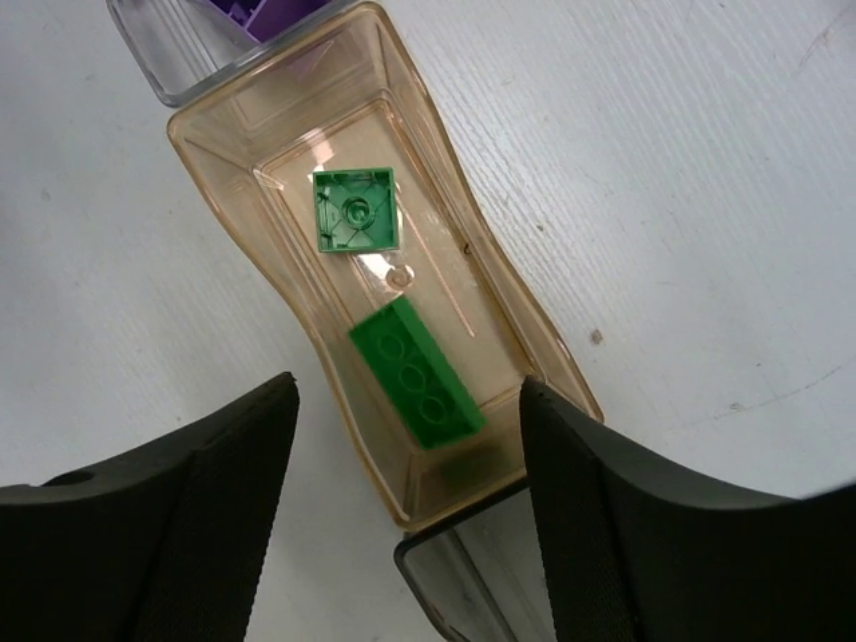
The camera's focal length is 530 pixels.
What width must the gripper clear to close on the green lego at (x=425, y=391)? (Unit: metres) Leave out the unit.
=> 0.030
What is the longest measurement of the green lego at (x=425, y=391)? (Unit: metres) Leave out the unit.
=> 0.065
